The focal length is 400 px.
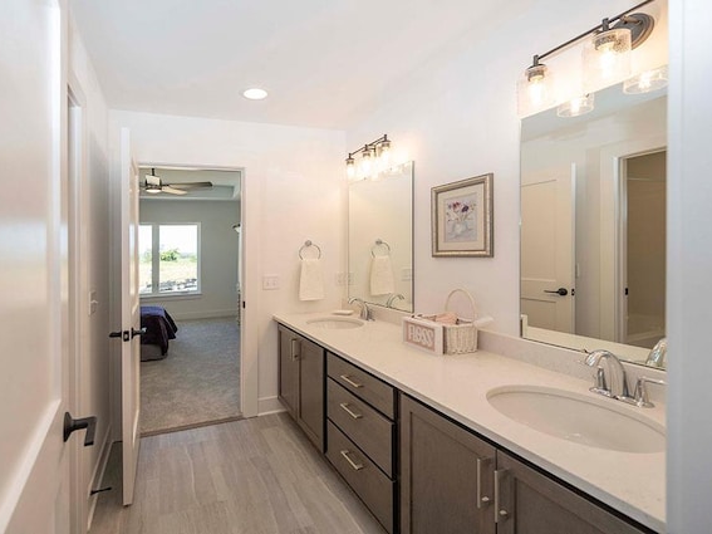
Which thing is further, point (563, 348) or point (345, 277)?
point (345, 277)

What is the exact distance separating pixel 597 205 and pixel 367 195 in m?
1.85

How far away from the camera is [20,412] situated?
63cm

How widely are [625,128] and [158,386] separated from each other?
4.17 meters

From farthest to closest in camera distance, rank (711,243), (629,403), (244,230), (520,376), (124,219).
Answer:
(244,230) > (124,219) > (520,376) > (629,403) > (711,243)

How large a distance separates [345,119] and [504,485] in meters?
2.79

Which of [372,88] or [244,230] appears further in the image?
[244,230]

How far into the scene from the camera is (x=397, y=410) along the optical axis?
5.35ft

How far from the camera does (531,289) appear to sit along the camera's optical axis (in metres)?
1.80

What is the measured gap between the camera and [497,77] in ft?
6.34

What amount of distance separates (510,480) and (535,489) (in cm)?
8

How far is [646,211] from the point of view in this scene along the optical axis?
1401 mm

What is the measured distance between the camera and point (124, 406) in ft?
6.72

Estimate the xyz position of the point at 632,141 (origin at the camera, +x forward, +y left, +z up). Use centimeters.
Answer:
(144, -98, 45)

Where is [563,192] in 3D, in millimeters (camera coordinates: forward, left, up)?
(1698, -866, 310)

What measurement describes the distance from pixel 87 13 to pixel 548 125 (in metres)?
2.05

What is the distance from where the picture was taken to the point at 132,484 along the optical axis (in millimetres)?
2097

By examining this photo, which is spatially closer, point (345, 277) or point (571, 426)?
point (571, 426)

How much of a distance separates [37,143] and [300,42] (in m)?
1.61

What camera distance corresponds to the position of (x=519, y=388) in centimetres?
151

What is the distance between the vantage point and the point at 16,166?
0.61 m

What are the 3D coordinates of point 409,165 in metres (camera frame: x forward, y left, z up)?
(2.63, -0.35, 0.67)

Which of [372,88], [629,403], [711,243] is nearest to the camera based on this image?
[711,243]
